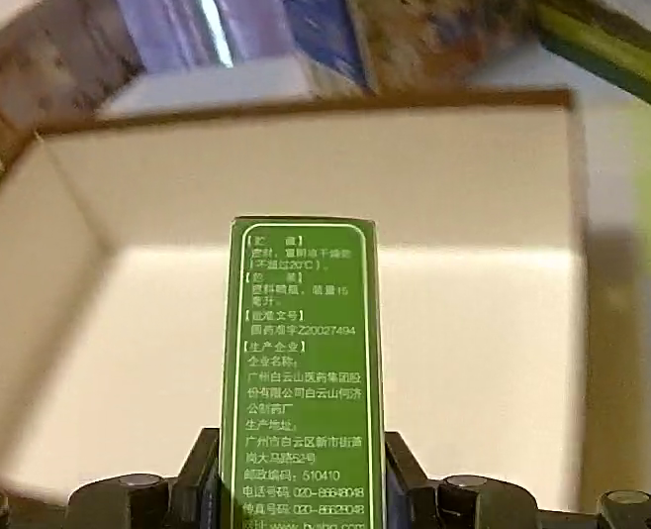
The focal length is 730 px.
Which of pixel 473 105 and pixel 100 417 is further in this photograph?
pixel 100 417

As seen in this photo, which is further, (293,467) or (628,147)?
(628,147)

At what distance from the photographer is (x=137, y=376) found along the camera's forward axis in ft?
1.457

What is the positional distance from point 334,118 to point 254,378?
0.287 metres

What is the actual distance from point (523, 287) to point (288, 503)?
1.072 feet

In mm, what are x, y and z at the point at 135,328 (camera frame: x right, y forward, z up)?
(-125, 474, -42)

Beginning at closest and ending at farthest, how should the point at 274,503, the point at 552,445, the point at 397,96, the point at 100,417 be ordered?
1. the point at 274,503
2. the point at 552,445
3. the point at 397,96
4. the point at 100,417

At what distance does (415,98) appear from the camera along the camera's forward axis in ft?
1.245

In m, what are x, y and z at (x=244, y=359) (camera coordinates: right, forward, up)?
(-0.014, 0.133, -0.017)

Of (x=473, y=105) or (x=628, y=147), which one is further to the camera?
(x=628, y=147)

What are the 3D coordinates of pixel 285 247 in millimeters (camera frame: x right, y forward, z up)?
(-8, 144, 3)

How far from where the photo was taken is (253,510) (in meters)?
0.119

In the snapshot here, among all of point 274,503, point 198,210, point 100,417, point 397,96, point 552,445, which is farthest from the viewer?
point 198,210

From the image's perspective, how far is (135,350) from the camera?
461mm

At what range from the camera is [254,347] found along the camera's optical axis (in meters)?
0.134

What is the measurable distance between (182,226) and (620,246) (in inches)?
11.22

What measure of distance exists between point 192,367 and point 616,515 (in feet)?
1.237

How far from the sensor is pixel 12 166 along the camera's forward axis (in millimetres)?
444

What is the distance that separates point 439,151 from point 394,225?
67mm

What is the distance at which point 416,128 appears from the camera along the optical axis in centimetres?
39.0

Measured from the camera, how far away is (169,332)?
0.465 m

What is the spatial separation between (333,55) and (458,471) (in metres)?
0.311

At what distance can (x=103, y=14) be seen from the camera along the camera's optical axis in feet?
2.131
